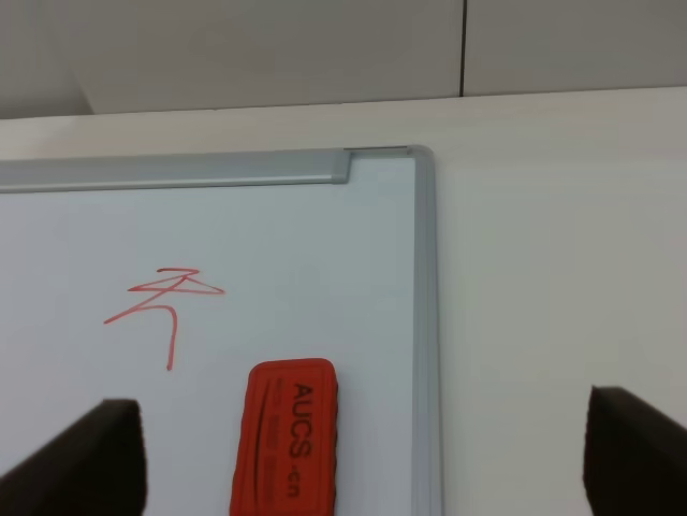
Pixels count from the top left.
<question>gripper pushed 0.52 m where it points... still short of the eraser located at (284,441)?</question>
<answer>no</answer>
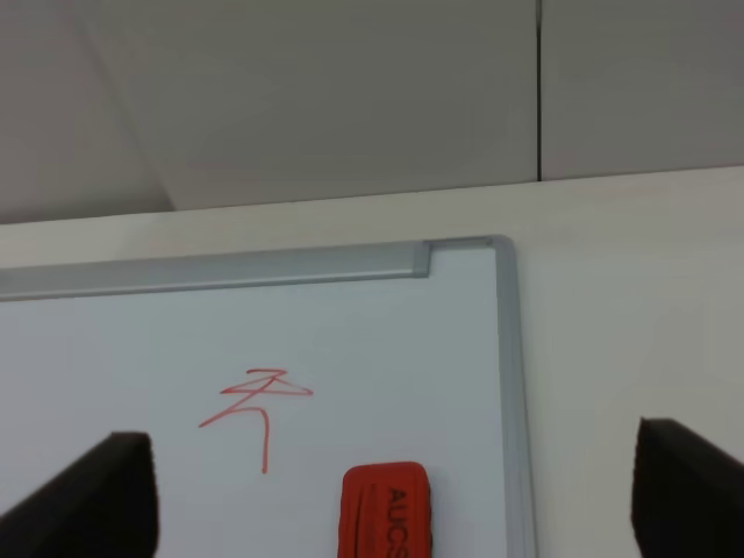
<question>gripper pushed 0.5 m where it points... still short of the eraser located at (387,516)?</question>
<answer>no</answer>
